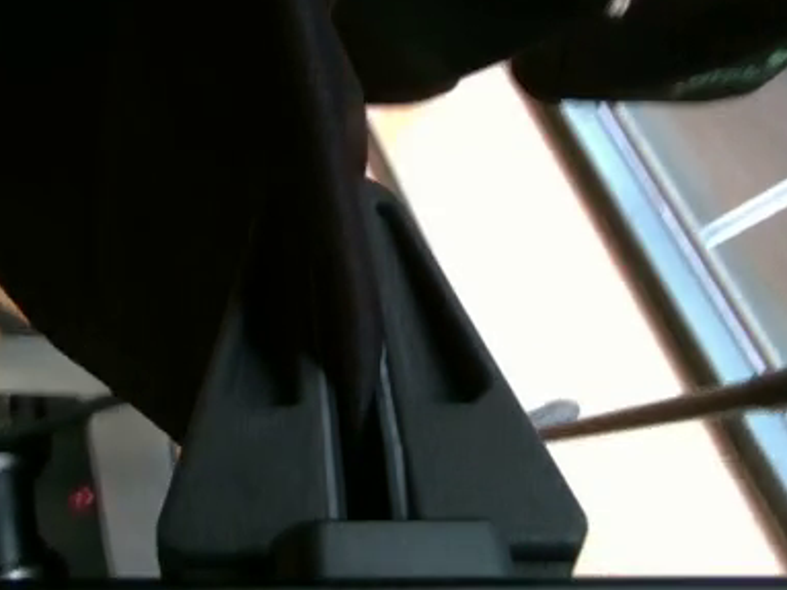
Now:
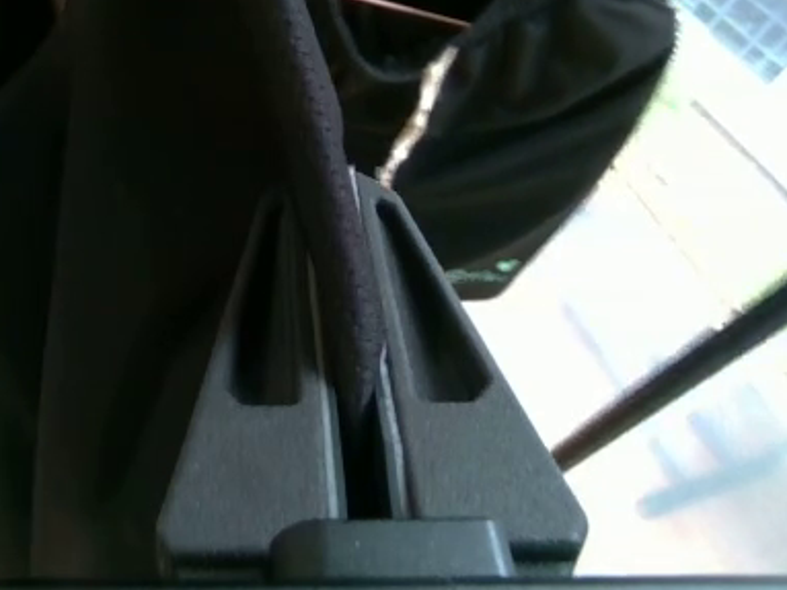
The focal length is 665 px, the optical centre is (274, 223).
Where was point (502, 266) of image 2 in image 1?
[775, 57]
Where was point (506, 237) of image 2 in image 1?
out of view
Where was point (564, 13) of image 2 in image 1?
out of view
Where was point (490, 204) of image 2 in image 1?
out of view
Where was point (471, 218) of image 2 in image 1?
[744, 10]
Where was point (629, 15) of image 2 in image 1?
out of view
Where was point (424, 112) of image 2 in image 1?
out of view
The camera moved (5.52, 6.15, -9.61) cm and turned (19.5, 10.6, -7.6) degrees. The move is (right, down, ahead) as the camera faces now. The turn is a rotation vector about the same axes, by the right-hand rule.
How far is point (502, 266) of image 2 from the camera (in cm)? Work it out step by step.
Match in image 1: (775, 57)
Lens distortion: too large to triangulate
Depth by eye ≈ 66.9 cm
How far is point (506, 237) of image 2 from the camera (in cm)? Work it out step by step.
Match in image 1: out of view, so can't triangulate
Depth by eye ≈ 62.2 cm
